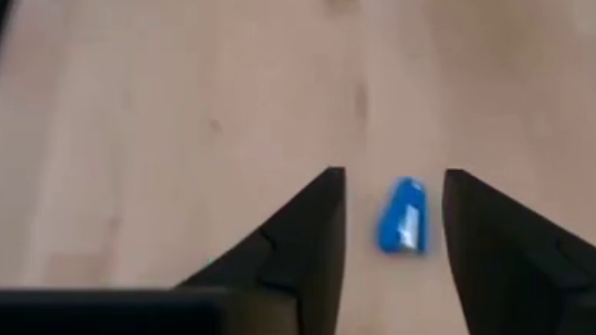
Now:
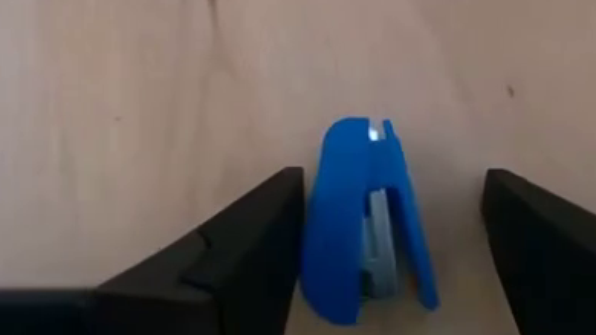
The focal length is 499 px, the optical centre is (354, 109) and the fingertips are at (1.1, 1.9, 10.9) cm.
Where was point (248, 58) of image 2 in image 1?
[374, 145]
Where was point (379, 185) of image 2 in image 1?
[413, 204]
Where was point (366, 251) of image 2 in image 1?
[400, 224]
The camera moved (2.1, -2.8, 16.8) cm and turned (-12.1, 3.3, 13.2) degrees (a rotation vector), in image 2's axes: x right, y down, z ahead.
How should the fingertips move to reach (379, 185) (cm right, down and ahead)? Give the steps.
Match in image 1: (413, 204)
Lens distortion: small
With the camera's turn undone = (413, 204) rotated by (12.1, -3.3, -13.2) degrees = (391, 86)
Shift in y = 86 - 185 = -99 px
Pixels from centre = 86 - 109 = -23 px
Depth = (focal length · move down - pixels from centre · move ahead) / shift = (499 · (-2.8) - (-23) · 16.8) / (-99) = (-1397.2 - (-386.4)) / (-99) = -1010.8 / (-99) = 10.2 cm
Right of the camera = (x - centre x) · depth / focal length = (379 - 354) · 10.2 / 499 = 0.5 cm
Down from the camera = (y - centre y) · depth / focal length = (185 - 109) · 10.2 / 499 = 1.6 cm
Offset = (right, down, depth) - fingertips = (0.5, 1.6, 10.2) - (1.1, 1.9, 10.9) = (-0.6, -0.3, -0.7) cm
Between the fingers? yes
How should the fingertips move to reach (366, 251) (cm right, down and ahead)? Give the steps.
Match in image 1: (400, 224)
Lens distortion: small
With the camera's turn undone = (400, 224) rotated by (12.1, -3.3, -13.2) degrees = (383, 107)
Shift in y = 107 - 251 = -144 px
Pixels from centre = 107 - 109 = -2 px
Depth = (focal length · move down - pixels from centre · move ahead) / shift = (499 · (-2.8) - (-2) · 16.8) / (-144) = (-1397.2 - (-33.6)) / (-144) = -1363.6 / (-144) = 9.5 cm
Right of the camera = (x - centre x) · depth / focal length = (366 - 354) · 9.5 / 499 = 0.2 cm
Down from the camera = (y - centre y) · depth / focal length = (251 - 109) · 9.5 / 499 = 2.7 cm
Offset = (right, down, depth) - fingertips = (0.2, 2.7, 9.5) - (1.1, 1.9, 10.9) = (-0.9, 0.8, -1.4) cm
Between the fingers? yes
